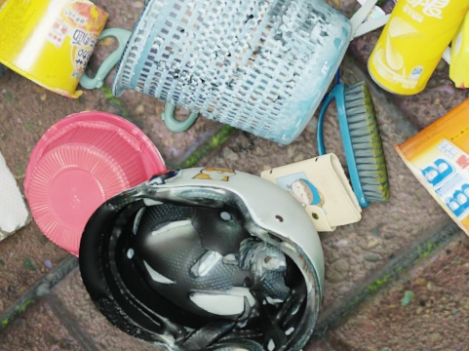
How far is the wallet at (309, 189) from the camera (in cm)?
101.8
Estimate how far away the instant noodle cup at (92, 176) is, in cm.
109.2
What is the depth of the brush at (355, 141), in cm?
100.6
